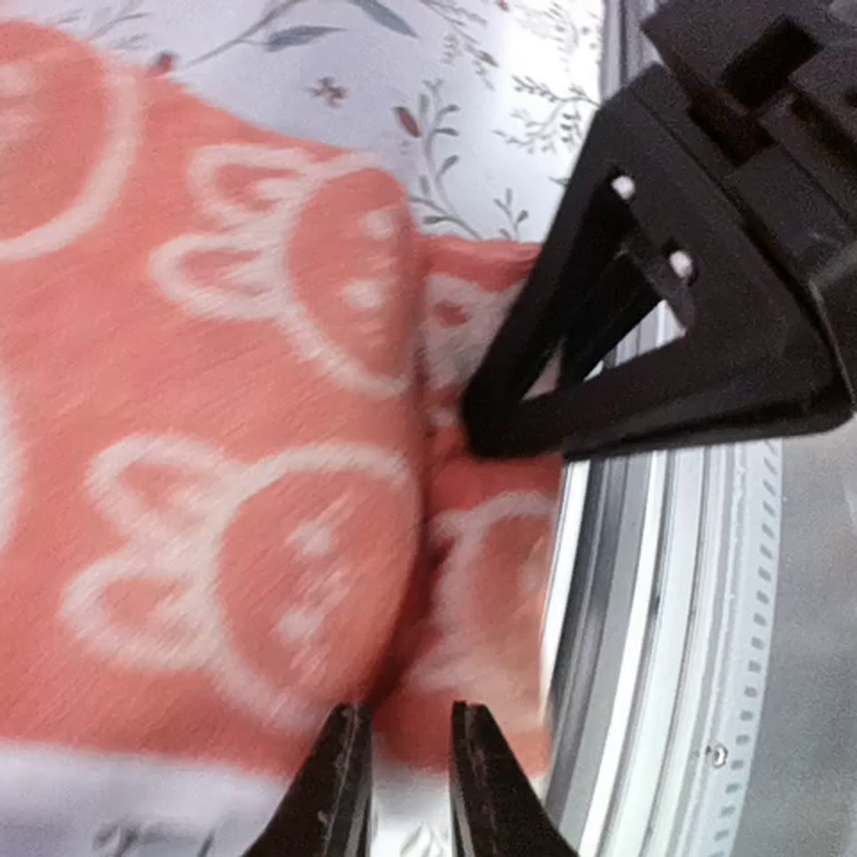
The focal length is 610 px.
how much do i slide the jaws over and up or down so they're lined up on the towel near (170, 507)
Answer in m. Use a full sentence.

Aiming the tool tip at the towel without moving forward requires 0.039 m left and 0.034 m up.

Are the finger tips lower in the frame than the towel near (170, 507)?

Yes.

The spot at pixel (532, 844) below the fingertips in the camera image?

Yes.

